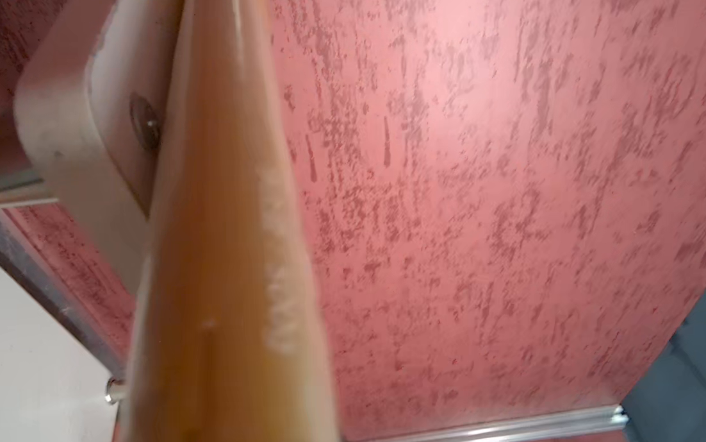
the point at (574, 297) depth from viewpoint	77.4 cm
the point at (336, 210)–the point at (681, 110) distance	38.3 cm
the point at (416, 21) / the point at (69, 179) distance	40.4 cm
